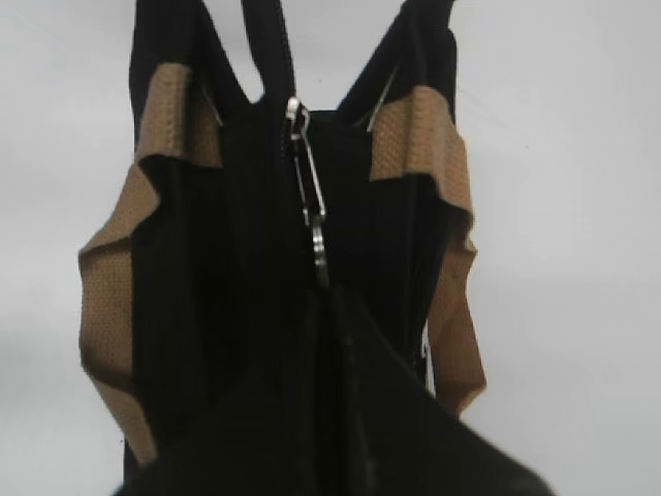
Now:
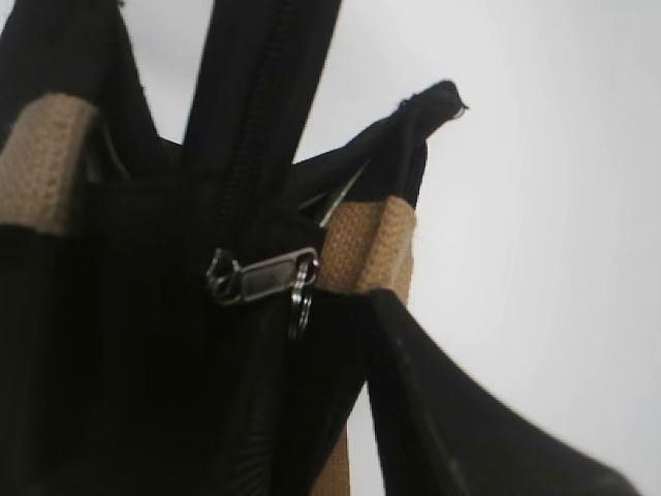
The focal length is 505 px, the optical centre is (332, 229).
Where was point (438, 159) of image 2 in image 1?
[473, 47]
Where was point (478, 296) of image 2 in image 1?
[548, 158]
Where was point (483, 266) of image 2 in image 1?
[546, 130]
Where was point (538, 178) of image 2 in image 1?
[584, 30]
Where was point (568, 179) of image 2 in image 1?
[618, 21]
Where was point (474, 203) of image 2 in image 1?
[521, 75]
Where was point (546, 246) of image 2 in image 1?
[611, 92]
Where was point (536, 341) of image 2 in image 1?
[622, 184]
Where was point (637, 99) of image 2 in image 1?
out of view
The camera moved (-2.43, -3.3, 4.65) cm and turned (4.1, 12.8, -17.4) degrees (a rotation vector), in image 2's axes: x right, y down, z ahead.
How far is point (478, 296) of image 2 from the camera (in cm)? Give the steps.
Match in image 1: (548, 158)
Lens distortion: small
Without the rotation = (548, 158) rotated by (-4.1, -12.8, 17.4) degrees = (430, 244)
Parallax in y = 244 - 296 = -52 px
Pixels from centre = 244 - 229 = 15 px
Depth = (focal length * move down - pixels from centre * move ahead) / parallax = (505 * (-3.3) - 15 * 4.65) / (-52) = (-1666.5 - 69.75) / (-52) = -1736.25 / (-52) = 33.4 cm
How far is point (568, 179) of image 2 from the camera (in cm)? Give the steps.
Match in image 1: (618, 21)
Lens distortion: small
Without the rotation = (618, 21) rotated by (-4.1, -12.8, 17.4) degrees = (518, 147)
Parallax in x = 518 - 568 = -50 px
Pixels from centre = 518 - 332 = 186 px
Depth = (focal length * move right - pixels from centre * move ahead) / parallax = (505 * (-2.43) - 186 * 4.65) / (-50) = (-1227.15 - 864.9) / (-50) = -2092.05 / (-50) = 41.8 cm
